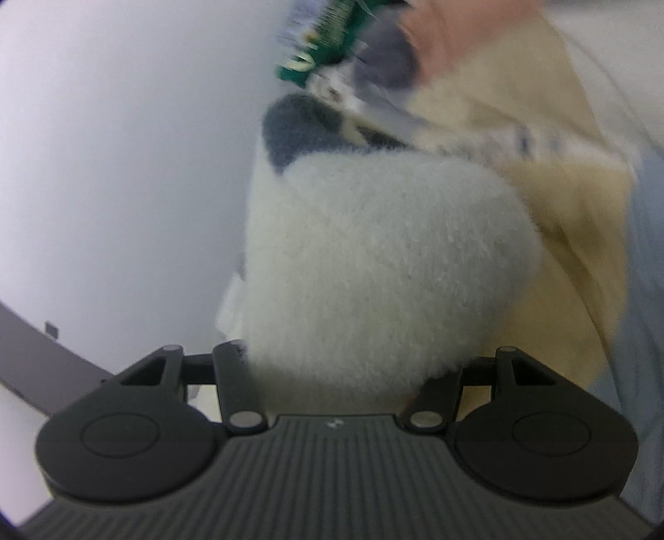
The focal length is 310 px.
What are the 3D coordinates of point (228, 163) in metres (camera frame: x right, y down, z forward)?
(-0.411, -0.368, 1.062)

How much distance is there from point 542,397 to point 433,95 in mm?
317

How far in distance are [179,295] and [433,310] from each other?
1363mm

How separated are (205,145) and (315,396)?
1150 mm

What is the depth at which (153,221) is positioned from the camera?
1070 mm

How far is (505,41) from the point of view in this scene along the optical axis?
14.9 centimetres

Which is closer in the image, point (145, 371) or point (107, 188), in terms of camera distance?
point (145, 371)

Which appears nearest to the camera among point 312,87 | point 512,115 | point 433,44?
point 512,115

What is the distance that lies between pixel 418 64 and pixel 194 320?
134.3 centimetres

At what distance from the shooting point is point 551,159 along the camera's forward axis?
14.8 centimetres

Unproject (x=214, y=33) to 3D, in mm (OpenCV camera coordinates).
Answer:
(-456, -844, 829)

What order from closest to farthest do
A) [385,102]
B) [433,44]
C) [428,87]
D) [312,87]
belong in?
[433,44], [428,87], [385,102], [312,87]

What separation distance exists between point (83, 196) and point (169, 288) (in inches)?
22.87

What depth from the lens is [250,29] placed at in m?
0.86

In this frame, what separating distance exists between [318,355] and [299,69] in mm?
957

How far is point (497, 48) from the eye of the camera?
0.528ft

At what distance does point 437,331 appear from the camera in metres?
0.08

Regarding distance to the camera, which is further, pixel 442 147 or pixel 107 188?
pixel 107 188

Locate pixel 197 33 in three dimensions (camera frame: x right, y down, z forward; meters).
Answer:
(-0.522, -0.848, 0.811)

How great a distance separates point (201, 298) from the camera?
4.103ft

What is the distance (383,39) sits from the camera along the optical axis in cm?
31.6

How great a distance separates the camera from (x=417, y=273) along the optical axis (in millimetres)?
79
